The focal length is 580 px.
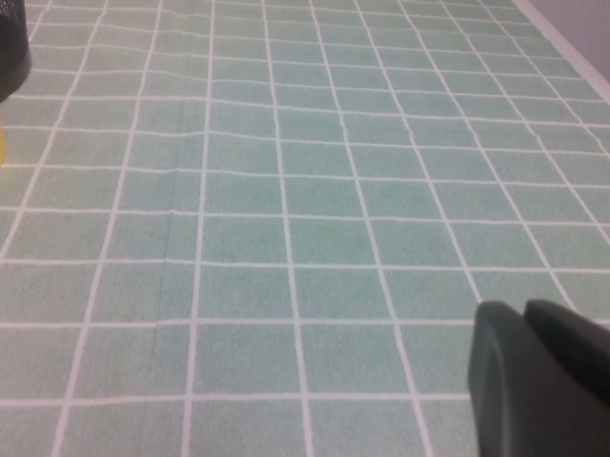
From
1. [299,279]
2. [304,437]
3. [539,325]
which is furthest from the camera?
[299,279]

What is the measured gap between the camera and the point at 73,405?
0.808ft

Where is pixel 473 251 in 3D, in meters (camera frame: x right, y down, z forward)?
(0.100, 0.006, 0.343)

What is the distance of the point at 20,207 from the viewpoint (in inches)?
13.30

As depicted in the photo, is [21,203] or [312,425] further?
[21,203]

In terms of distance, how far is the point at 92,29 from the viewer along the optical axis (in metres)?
0.523

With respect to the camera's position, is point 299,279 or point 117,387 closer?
point 117,387

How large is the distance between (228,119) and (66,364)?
9.03 inches

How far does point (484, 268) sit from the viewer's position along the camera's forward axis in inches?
13.13

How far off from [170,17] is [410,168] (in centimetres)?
30.3

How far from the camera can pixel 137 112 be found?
426 mm

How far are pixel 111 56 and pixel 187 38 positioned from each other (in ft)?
0.243

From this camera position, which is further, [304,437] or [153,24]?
[153,24]

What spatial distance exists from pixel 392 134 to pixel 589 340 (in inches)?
13.89

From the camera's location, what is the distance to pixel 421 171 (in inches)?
15.81

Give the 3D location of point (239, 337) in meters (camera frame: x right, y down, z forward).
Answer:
(-0.031, 0.047, 0.280)

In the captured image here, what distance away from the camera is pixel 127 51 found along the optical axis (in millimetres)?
497

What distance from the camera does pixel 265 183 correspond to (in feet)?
1.234

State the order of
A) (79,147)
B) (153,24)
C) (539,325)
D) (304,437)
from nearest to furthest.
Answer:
(539,325), (304,437), (79,147), (153,24)

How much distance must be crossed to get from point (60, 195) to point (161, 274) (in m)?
0.093

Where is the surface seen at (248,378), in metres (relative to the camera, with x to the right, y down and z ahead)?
(-0.025, 0.063, 0.264)

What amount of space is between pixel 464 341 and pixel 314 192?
0.137 metres

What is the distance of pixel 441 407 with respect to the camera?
0.856 ft
